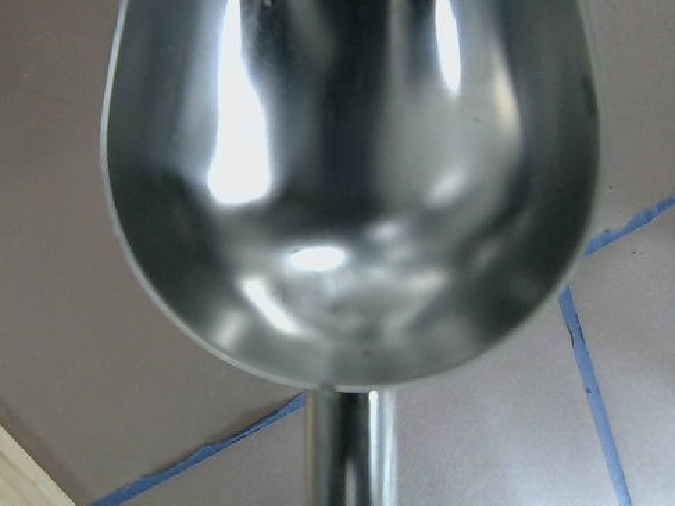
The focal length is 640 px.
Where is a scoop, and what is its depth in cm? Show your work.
Pixel: (352, 117)
Edges: (111, 204), (590, 204)
Apparent size = 590 - 111 = 479 px
Physical size ≈ 8.0 cm
Depth = focal length * physical size / apparent size = 640 * 8.0 / 479 = 10.7 cm
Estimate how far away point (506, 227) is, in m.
0.10
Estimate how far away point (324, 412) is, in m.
0.08
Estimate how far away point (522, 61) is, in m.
0.11
